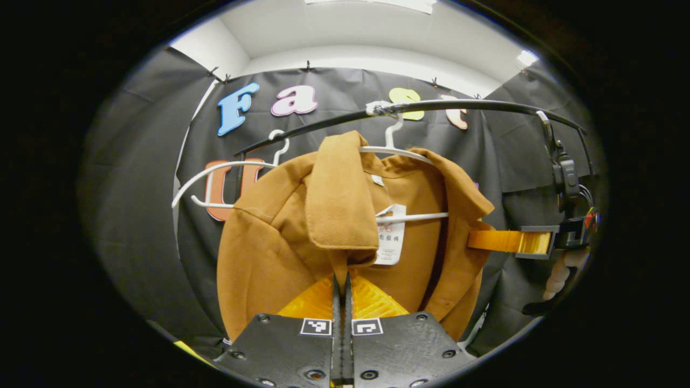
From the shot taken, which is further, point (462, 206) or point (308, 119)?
point (308, 119)

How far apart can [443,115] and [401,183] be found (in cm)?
77.3

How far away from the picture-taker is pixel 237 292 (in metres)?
0.12

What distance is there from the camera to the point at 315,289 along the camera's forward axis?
0.353 ft

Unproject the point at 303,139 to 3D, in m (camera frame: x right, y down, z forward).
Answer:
(-0.161, -0.266, 0.633)

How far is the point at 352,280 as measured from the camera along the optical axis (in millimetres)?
121

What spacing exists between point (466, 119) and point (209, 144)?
1309mm

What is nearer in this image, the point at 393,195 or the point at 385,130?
the point at 393,195

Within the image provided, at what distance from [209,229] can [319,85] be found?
89.7cm

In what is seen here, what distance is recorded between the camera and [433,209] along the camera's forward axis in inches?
7.77

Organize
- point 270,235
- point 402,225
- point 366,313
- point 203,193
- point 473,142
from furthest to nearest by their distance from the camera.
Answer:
point 473,142 > point 203,193 > point 402,225 > point 270,235 > point 366,313

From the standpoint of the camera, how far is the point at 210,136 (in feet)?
1.85

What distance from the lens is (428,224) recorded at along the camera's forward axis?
7.73 inches

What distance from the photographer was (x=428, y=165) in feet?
0.68

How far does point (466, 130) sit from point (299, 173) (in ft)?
3.07

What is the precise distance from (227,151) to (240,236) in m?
0.66

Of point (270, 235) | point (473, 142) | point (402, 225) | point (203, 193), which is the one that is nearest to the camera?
point (270, 235)

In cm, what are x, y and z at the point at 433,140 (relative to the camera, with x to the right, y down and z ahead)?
(39.5, -29.1, 65.7)

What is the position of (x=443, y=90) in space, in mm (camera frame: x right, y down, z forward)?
(594, -730, 705)

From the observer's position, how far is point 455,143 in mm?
665

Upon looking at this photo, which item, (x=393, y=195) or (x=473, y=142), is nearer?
(x=393, y=195)

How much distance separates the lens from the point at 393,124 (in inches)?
25.85

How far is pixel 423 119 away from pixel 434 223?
2.284 ft
